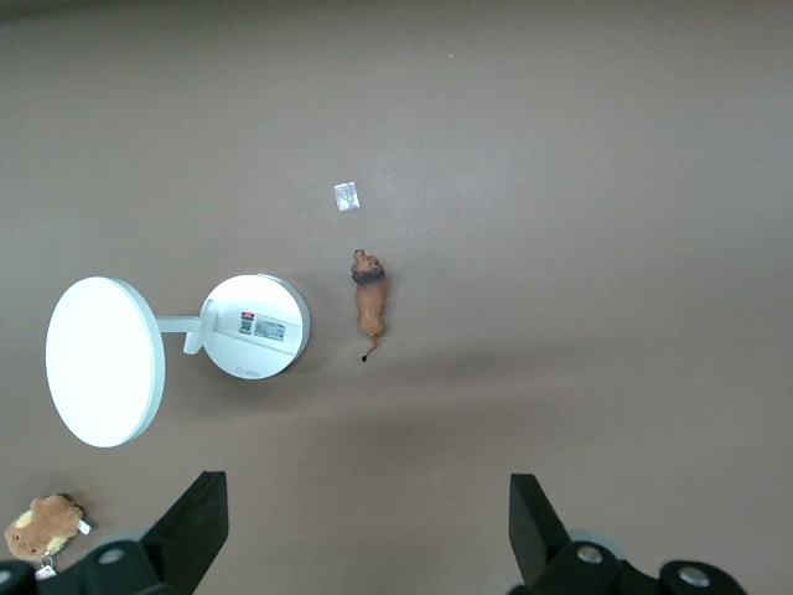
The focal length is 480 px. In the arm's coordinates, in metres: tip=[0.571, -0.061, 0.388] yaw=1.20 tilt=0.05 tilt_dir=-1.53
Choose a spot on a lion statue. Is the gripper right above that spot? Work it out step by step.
Lion statue: pixel (369, 301)
Where the gripper would land: (408, 319)
Offset right in the picture ≈ -0.038 m
Offset up in the picture ≈ 0.027 m
Picture right, in the arm's axes = (cos(yaw), sin(yaw)) = (cos(1.20), sin(1.20)) = (0.362, 0.932)
Picture up, in the arm's axes = (-sin(yaw), cos(yaw)) = (-0.932, 0.362)
Move = offset right * picture right + offset up * picture up = -0.038 * (0.362, 0.932) + 0.027 * (-0.932, 0.362) = (-0.039, -0.026) m
New position = tip + move = (0.571, -0.061) + (-0.039, -0.026) = (0.532, -0.087) m
Length of the move = sqrt((-0.039)^2 + (-0.026)^2) = 0.047 m
Lined up (within 0.02 m)? 0.047 >= 0.02, so no
